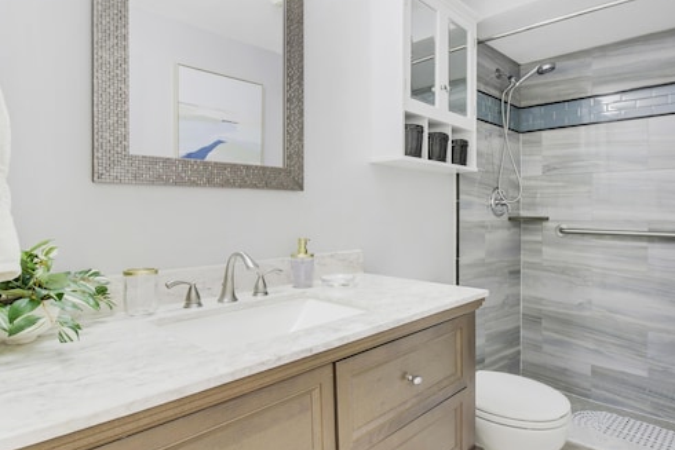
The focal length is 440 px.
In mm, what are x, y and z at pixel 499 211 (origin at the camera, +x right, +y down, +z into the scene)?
(996, -86, 2629)

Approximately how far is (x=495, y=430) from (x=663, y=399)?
1.44 meters

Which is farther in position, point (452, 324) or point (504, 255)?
point (504, 255)

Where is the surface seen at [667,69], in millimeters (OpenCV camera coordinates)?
(1816, -857, 2249)

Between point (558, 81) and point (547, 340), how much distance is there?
166 centimetres

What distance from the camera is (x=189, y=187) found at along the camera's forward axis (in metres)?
1.28

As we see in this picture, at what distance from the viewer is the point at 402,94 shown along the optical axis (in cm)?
168

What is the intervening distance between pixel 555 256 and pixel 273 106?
2133 millimetres

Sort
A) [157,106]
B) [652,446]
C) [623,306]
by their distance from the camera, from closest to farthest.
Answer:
[157,106] < [652,446] < [623,306]

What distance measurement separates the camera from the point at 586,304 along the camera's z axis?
8.55 ft

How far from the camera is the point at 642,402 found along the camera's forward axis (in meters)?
2.39

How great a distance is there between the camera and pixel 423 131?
177cm

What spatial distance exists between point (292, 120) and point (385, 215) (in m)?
0.60

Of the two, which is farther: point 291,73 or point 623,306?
point 623,306

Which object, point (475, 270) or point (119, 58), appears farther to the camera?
point (475, 270)

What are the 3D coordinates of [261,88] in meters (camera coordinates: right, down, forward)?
(-0.24, -0.44, 1.43)

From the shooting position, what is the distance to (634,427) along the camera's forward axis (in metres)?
2.26

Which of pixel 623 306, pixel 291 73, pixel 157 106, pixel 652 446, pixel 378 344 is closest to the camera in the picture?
pixel 378 344

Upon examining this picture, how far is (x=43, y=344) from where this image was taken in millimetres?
889

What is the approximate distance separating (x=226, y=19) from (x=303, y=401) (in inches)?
43.9

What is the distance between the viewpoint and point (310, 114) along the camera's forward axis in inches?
62.0

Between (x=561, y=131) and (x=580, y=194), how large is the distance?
42 cm

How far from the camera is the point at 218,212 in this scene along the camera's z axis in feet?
4.41
